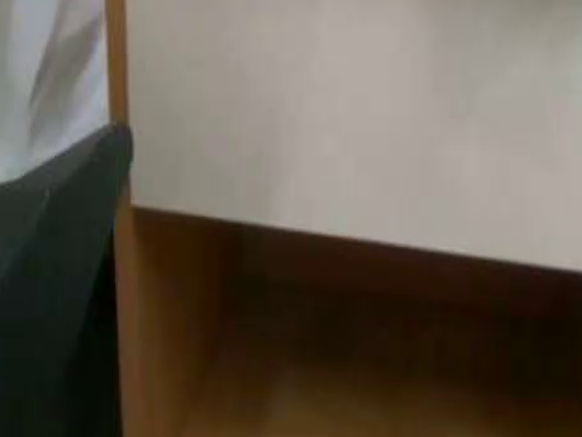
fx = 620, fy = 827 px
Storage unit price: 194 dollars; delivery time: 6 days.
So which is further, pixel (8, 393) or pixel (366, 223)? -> Pixel (366, 223).
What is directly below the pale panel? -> An open, shadowy brown compartment is directly below the pale panel.
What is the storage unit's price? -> The storage unit's price is 194 dollars.
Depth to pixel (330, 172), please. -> 35.7 centimeters.
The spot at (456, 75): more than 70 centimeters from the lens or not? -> No.
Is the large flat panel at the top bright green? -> No, the large flat panel at the top is a pale off-white or light grey.
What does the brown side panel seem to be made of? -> Wood or wood-look board
